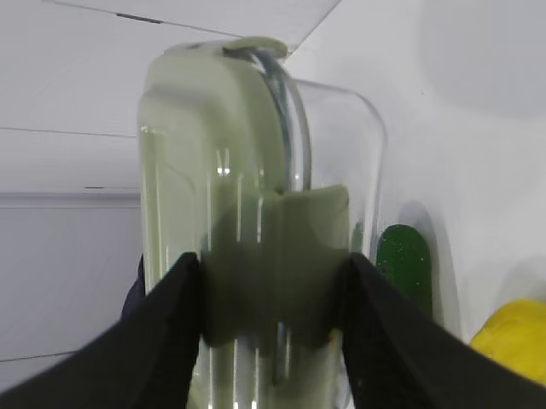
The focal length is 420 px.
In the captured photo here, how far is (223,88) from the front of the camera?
0.104m

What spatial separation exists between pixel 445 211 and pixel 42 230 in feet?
3.539

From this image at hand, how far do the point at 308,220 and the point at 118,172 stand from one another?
983 mm

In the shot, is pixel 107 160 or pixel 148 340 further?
pixel 107 160

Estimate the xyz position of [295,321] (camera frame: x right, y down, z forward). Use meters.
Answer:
(0.005, 0.032, 0.100)

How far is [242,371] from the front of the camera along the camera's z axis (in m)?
0.103

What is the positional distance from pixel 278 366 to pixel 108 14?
44.0cm

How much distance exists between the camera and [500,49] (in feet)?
0.900

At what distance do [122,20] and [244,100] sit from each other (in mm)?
416

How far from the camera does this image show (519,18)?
0.263 meters

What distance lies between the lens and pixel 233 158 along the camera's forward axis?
0.097m

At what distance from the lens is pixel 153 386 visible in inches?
2.60

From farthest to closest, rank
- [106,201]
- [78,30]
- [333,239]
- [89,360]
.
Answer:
[106,201], [78,30], [333,239], [89,360]

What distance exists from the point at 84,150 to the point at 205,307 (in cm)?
81.9

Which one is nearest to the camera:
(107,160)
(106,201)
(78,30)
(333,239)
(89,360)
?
(89,360)

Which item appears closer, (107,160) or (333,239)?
(333,239)

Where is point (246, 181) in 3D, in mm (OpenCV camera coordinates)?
(-6, -2, 95)

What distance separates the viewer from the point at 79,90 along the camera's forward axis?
595mm

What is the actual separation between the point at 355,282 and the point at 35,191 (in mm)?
1166

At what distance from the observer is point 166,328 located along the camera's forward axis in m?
0.078

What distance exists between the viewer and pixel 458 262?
299mm

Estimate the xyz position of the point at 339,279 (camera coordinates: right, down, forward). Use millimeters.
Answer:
(16, 23, 105)

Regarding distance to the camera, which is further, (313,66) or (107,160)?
(107,160)
